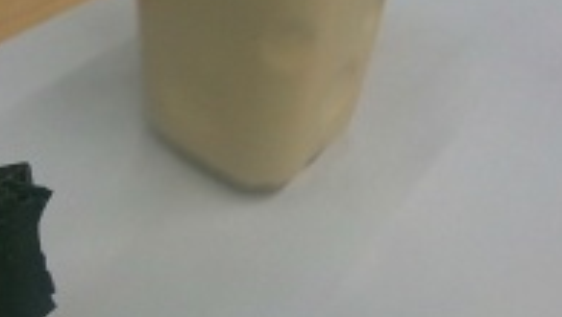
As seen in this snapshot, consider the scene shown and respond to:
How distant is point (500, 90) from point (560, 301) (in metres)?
0.141

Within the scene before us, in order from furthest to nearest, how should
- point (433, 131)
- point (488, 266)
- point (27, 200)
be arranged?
point (433, 131)
point (488, 266)
point (27, 200)

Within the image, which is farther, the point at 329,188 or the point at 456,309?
the point at 329,188

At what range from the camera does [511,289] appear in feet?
0.854

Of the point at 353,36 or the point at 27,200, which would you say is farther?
the point at 353,36

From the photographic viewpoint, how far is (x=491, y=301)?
0.255 meters

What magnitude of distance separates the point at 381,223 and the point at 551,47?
0.673 ft

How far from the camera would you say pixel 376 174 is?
0.980 feet

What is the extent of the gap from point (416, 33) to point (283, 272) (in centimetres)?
20.5

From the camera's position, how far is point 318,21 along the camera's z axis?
0.216 metres

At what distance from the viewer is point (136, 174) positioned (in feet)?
0.919

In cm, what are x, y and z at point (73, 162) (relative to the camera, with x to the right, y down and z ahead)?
(-9.3, 0.2, 28.0)

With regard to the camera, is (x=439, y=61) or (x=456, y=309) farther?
(x=439, y=61)

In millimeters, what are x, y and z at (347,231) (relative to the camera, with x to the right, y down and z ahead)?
(29, 32, 272)

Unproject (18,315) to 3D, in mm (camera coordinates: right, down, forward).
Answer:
(-35, 21, 83)

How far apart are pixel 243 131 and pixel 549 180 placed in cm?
16.2

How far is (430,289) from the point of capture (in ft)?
0.837

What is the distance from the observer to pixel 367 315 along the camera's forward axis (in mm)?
243

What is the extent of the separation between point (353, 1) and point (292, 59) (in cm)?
3.2

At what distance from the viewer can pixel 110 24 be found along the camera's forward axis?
35.7cm

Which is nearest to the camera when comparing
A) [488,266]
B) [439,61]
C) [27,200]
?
[27,200]

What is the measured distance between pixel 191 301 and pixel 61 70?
0.154 meters

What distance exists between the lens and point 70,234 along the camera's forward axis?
252mm
